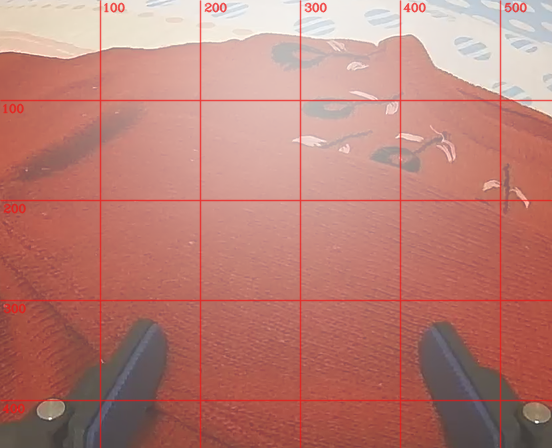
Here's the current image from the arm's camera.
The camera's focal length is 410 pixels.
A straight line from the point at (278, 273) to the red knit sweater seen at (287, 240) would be 1.3 cm long.
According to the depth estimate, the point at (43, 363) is 10.1 cm from the camera.
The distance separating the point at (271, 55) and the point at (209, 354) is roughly 17.8 cm.
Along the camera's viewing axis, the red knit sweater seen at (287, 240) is 13.2 cm out.
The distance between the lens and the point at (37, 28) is 30.4 cm.
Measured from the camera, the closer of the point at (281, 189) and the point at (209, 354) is the point at (209, 354).
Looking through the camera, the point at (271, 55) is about 22.4 cm away.
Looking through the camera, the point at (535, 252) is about 12.9 cm away.
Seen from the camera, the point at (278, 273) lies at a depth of 12.3 cm.
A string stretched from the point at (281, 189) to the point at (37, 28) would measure 32.3 cm.
